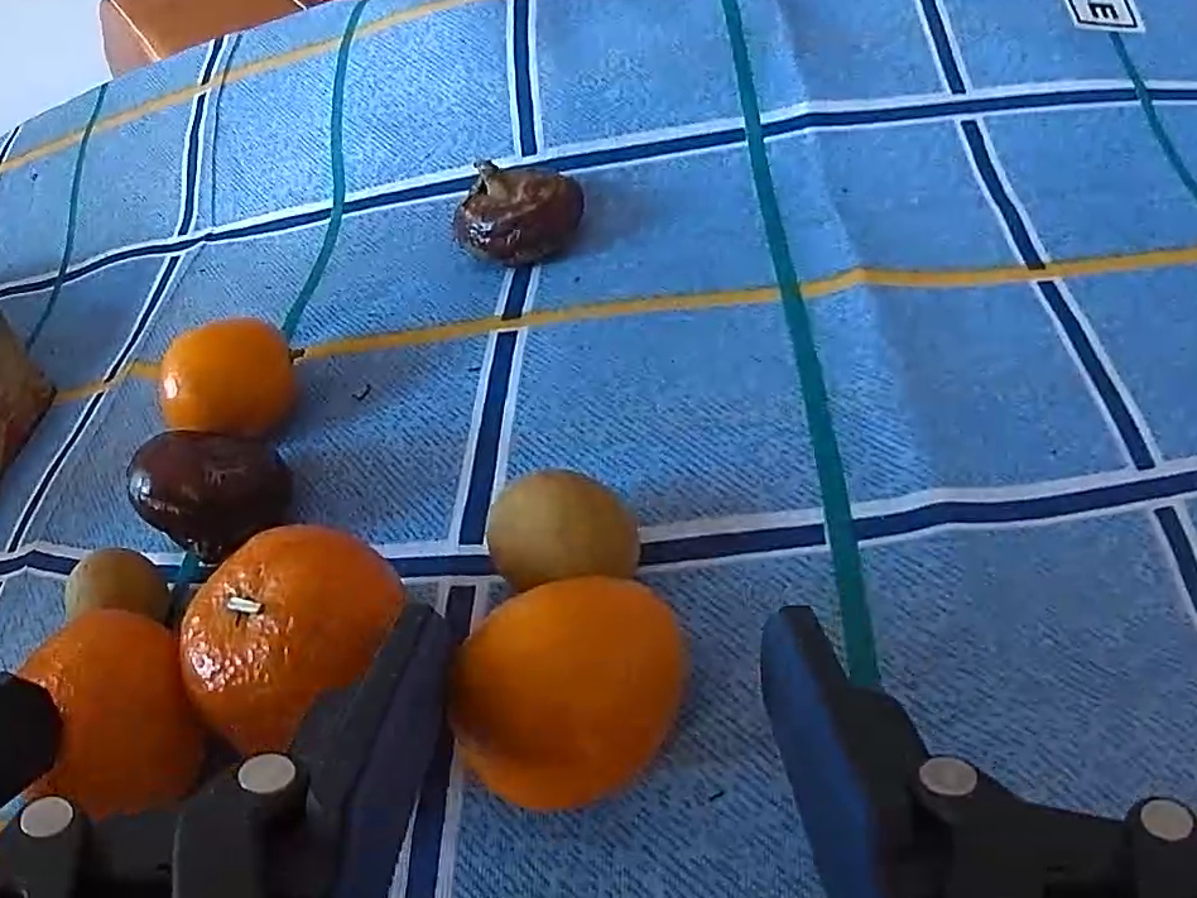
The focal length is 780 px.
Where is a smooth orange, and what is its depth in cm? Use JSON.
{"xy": [566, 686], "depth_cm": 11.0}
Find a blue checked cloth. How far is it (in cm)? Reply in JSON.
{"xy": [909, 332], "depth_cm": 18.7}
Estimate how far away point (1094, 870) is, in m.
0.06
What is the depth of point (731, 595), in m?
0.15
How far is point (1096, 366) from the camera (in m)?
0.17
